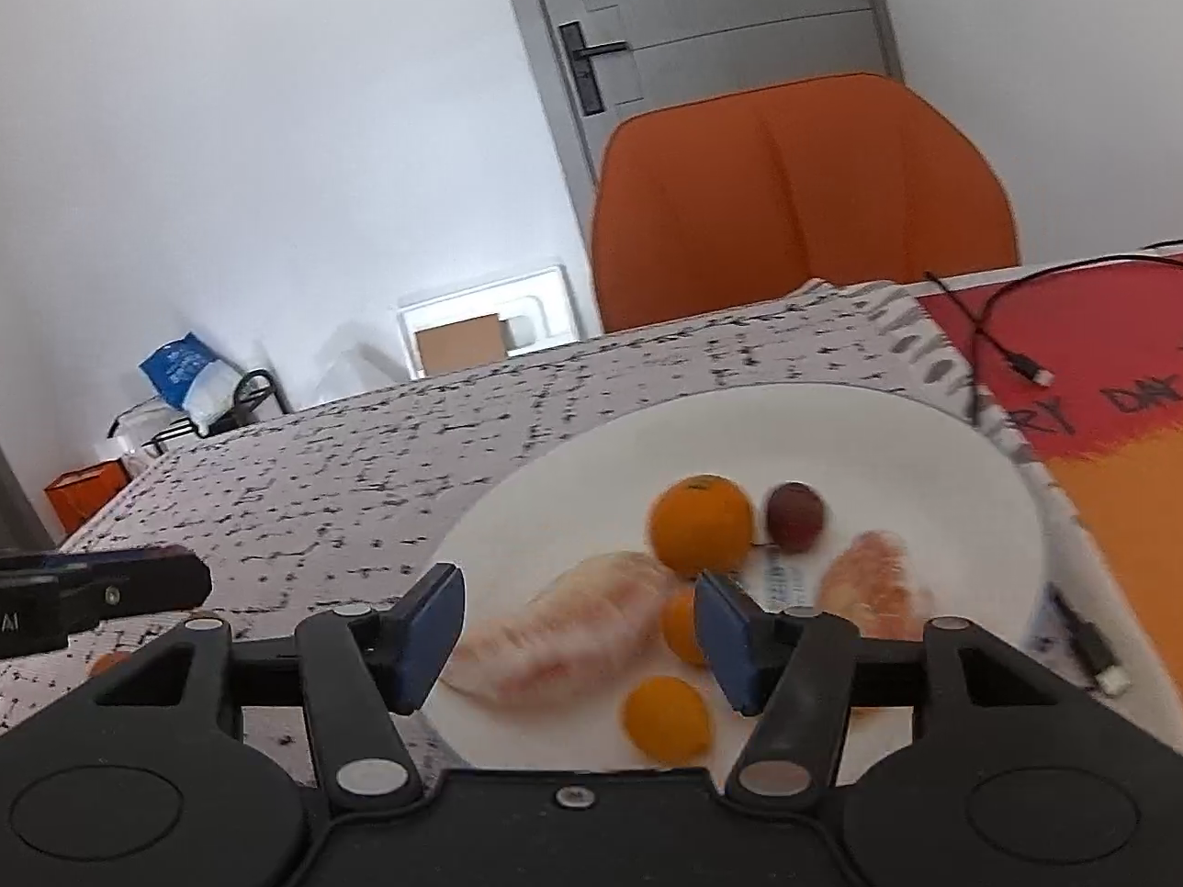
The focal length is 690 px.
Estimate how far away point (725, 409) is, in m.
0.287
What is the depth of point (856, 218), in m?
0.695
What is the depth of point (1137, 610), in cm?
16.3
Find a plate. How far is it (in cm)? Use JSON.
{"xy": [970, 453], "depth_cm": 20.6}
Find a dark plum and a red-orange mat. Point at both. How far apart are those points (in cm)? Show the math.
Dark plum: at (795, 512), depth ≈ 23.0 cm
Red-orange mat: at (1154, 398), depth ≈ 25.0 cm
Difference in the image plane ≈ 21.4 cm
Depth difference = 25.0 - 23.0 = 2.0 cm
Distance = √(difference in the image plane² + depth difference²) = √(21.4² + 2.0²) = 21.5 cm
